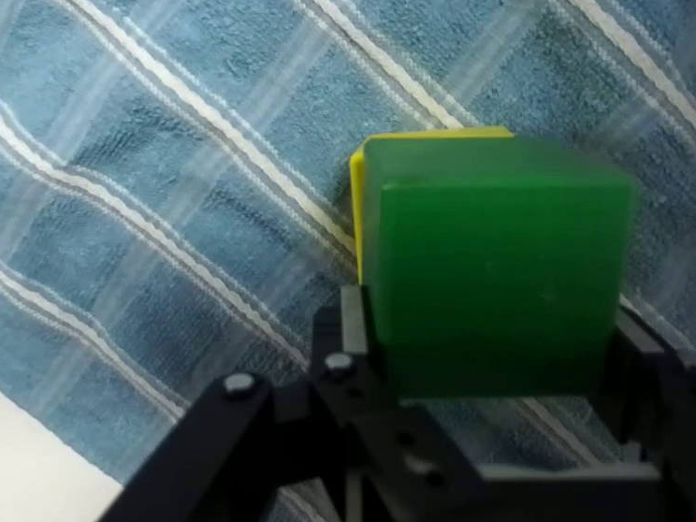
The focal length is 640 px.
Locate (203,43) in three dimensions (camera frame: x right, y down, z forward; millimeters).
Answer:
(-52, -78, 226)

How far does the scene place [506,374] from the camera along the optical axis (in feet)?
0.469

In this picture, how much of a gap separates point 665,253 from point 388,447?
6.27 inches

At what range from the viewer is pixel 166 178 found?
244 mm

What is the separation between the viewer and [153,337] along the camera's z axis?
270 mm

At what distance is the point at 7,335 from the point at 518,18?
0.246 metres

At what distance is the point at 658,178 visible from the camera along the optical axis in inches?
8.31

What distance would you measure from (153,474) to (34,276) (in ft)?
0.670

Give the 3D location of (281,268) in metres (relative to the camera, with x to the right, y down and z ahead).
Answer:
(-0.026, 0.003, 0.250)

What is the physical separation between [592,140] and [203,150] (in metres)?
0.137

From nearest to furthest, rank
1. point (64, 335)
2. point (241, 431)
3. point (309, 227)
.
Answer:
point (241, 431), point (309, 227), point (64, 335)

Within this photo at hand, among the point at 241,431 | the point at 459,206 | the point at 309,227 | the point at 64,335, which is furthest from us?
the point at 64,335

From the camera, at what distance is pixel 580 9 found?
0.201 meters

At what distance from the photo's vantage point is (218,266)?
255 millimetres

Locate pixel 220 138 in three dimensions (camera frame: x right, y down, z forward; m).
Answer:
(-0.047, -0.045, 0.234)

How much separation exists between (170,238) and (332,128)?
80mm

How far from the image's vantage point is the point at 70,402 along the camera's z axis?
0.291 m

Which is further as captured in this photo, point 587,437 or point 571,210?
point 587,437

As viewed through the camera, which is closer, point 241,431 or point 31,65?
point 241,431

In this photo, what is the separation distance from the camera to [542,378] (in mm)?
144

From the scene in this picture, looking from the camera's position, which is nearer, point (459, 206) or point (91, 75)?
point (459, 206)

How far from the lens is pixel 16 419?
11.85 inches

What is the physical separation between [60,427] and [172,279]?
10.0 cm
